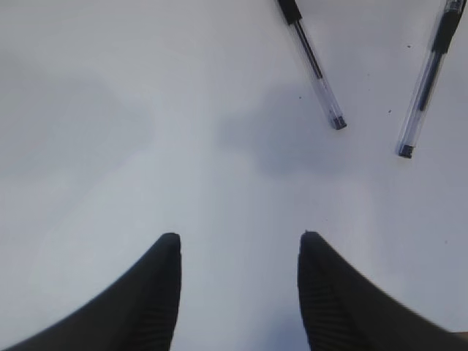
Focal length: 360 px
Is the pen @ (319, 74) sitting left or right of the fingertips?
Right
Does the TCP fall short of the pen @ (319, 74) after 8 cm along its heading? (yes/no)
Yes
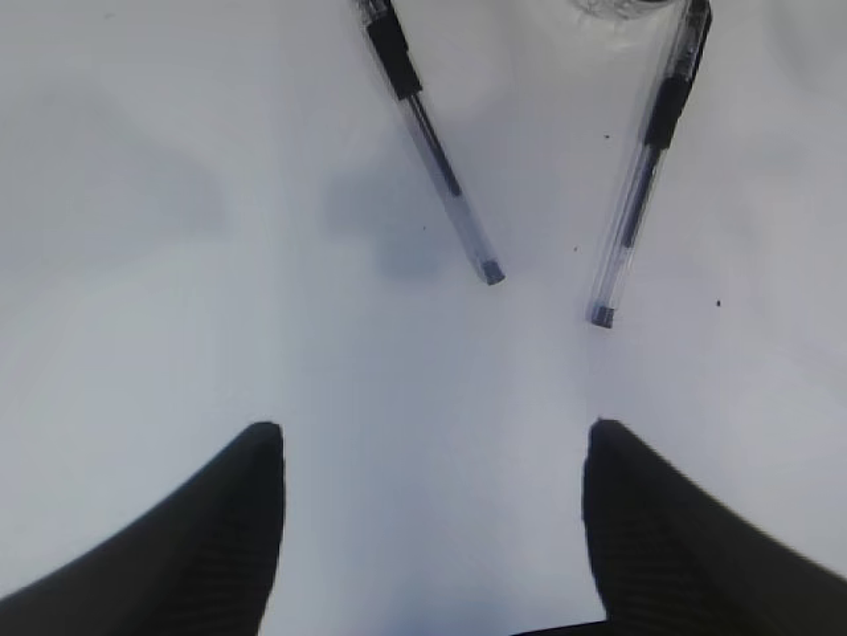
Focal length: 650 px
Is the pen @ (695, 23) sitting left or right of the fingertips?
Right
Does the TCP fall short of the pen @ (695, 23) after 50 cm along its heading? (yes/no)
No
